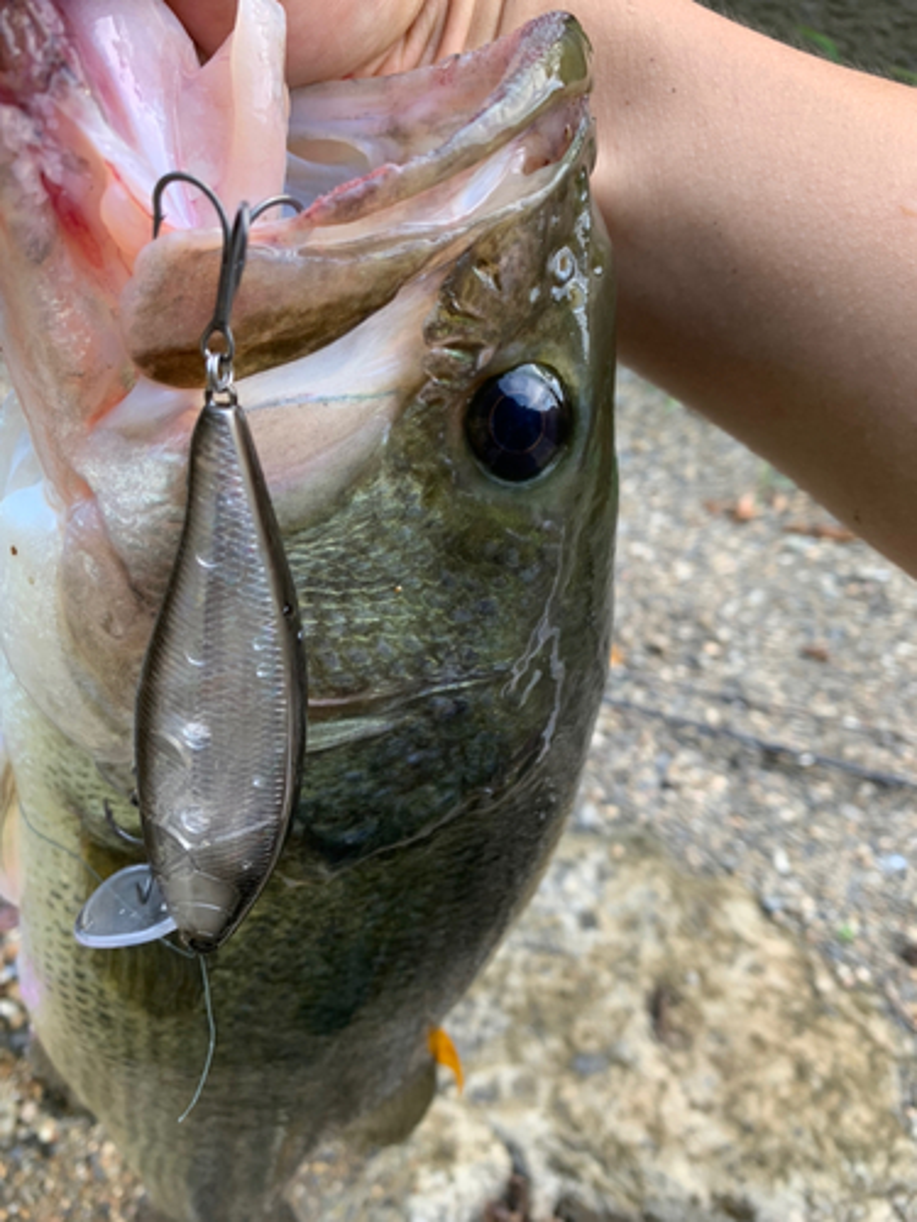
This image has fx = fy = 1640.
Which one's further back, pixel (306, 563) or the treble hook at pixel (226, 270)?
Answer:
Pixel (306, 563)
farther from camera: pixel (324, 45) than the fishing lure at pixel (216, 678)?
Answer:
Yep
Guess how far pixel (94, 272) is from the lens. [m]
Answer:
About 0.233 m
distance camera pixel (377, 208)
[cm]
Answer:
About 22.6 cm
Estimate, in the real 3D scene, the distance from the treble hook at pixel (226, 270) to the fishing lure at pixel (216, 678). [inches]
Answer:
About 2.0 in
